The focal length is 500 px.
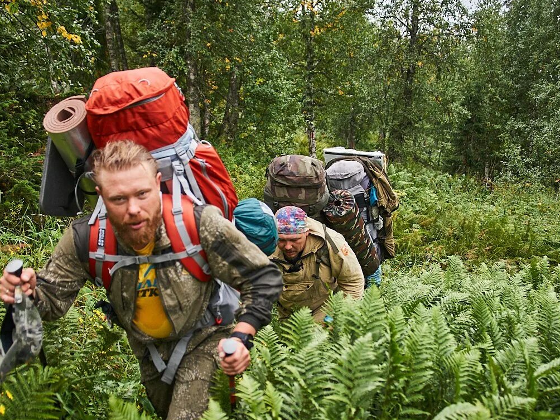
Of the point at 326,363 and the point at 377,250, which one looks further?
the point at 377,250

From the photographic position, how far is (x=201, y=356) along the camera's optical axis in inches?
119

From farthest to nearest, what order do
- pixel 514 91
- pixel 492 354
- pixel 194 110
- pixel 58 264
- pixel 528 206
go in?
pixel 514 91 → pixel 528 206 → pixel 194 110 → pixel 492 354 → pixel 58 264

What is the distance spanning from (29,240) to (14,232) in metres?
0.36

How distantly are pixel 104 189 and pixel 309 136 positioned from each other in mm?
19663

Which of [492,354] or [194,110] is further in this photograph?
[194,110]

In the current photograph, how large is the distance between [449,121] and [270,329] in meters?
22.3

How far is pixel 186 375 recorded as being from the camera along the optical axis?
9.84ft

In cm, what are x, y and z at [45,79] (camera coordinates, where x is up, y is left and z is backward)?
(210, 379, -808)

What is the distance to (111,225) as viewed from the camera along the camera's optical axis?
9.26 feet

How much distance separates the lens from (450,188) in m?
18.4

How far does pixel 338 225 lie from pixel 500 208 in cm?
1190

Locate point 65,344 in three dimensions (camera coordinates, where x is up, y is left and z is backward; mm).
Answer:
(-1160, 1844, -4171)

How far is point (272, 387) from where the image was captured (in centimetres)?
283

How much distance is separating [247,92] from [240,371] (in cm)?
1591

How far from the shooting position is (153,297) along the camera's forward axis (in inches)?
111

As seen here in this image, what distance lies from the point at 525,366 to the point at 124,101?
10.2 feet

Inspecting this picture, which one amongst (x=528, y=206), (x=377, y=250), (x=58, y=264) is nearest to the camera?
(x=58, y=264)

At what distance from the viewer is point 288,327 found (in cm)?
403

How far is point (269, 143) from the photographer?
18.5 m

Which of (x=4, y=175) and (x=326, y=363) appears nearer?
(x=326, y=363)

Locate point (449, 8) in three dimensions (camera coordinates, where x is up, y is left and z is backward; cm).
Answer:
(794, -667, -2086)

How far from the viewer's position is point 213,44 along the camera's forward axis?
49.3 feet
